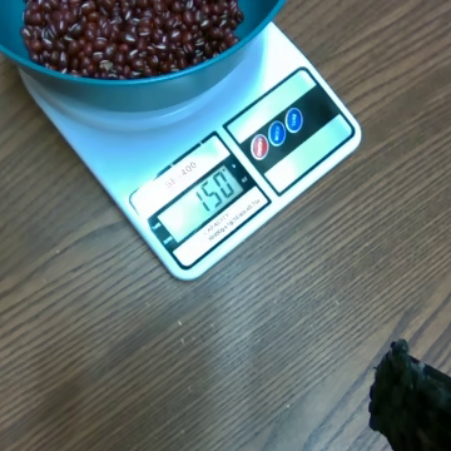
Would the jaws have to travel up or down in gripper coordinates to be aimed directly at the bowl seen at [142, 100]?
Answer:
To aim directly at the bowl seen at [142, 100], the end effector must shift, in its own frame, up.
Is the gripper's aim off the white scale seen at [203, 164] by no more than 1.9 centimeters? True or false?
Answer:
True
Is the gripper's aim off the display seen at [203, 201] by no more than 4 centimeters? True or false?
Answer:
True
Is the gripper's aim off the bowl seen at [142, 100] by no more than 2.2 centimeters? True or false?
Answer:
False
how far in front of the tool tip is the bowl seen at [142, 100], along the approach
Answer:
Around 137 millimeters to go.
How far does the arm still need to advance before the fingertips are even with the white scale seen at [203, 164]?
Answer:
Roughly 167 millimeters.
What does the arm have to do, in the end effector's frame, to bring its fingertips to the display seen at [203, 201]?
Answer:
Move 8 millimeters right, 21 millimeters down and 155 millimeters forward.
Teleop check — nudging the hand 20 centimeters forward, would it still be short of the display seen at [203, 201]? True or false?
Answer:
False
